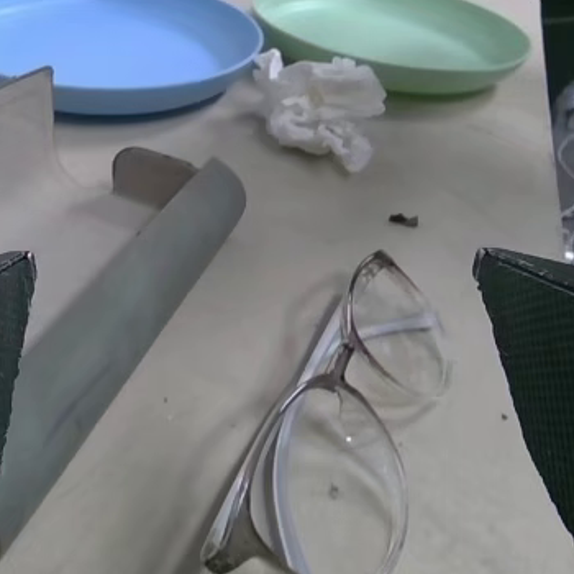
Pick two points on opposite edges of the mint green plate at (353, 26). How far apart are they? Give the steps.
True size ~ 18.3 cm
Edges: (253, 1), (518, 68)
Apparent size = sqrt((518 - 253)**2 + (68 - 1)**2) = 273 px
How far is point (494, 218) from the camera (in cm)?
29.3
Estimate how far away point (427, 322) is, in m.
0.233
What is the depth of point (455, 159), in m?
0.336
